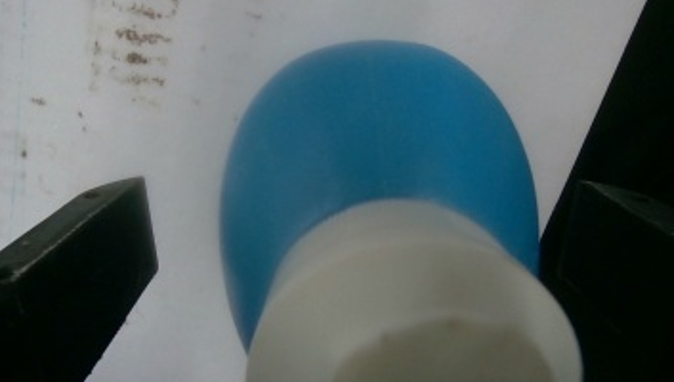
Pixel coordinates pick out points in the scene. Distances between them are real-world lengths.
Q1. If I drew a straight line from pixel <134, 165> to pixel <218, 295>, how long would it be?
A1. around 9.0 cm

Q2. How far is pixel <615, 178> from where the picture was taken?
A2. around 23.3 cm

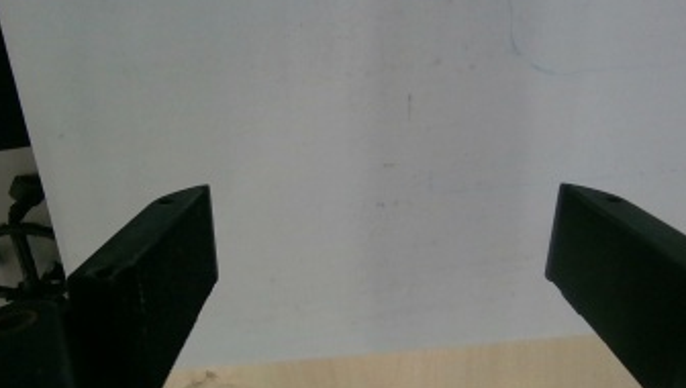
Q3. If I drew a straight line from pixel <648, 11> to pixel <423, 246>, how long would it be?
A3. around 20.3 cm

Q4. How far is pixel <223, 162> from where the picture was taken?
A4. around 28.1 cm

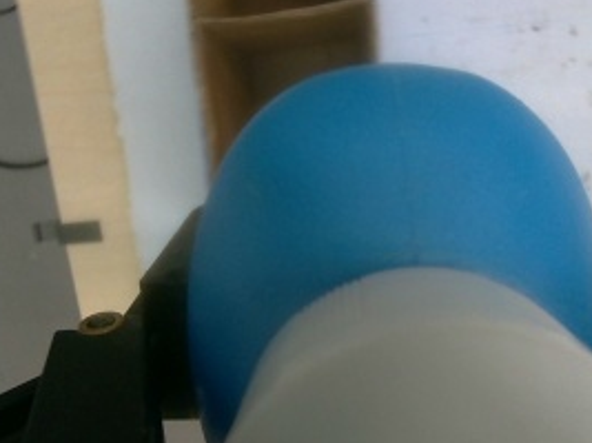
Q5. If I drew a straight line from pixel <98, 71> to pixel <96, 43>, how long would it be?
A5. around 2.4 cm

Q6. How far is pixel <508, 38> from where the picture was taken?
A6. around 39.1 cm

